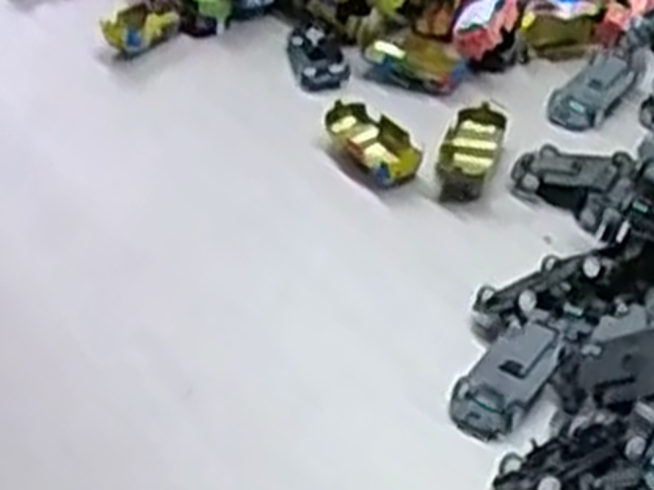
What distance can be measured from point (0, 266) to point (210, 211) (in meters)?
0.112

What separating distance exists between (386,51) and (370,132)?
81 mm

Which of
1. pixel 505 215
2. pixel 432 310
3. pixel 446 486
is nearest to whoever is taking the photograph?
pixel 446 486

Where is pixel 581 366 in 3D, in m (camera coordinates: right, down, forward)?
(0.101, 0.048, 0.496)

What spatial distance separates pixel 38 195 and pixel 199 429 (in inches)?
6.47

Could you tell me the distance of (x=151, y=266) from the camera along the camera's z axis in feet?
1.890

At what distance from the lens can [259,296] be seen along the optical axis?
1.857 feet

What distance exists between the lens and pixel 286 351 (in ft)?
1.769

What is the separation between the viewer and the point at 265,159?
0.653m

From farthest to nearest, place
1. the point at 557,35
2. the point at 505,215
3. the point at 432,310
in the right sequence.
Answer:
the point at 557,35 > the point at 505,215 > the point at 432,310

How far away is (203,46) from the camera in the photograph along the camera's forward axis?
2.427ft

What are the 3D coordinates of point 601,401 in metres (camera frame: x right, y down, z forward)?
(0.106, 0.060, 0.482)

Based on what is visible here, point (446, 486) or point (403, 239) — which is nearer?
point (446, 486)

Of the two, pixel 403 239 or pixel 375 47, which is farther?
pixel 375 47

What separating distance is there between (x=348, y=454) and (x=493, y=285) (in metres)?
0.111

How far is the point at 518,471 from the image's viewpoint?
0.464 m

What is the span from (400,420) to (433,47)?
284 mm

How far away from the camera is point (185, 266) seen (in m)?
0.579

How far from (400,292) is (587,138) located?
0.510 feet

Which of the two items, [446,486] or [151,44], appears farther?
[151,44]

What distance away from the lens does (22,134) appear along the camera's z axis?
640 mm

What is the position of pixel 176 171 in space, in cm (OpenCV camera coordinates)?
(-7.6, -3.7, 63.7)

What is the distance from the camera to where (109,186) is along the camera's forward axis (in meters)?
0.616
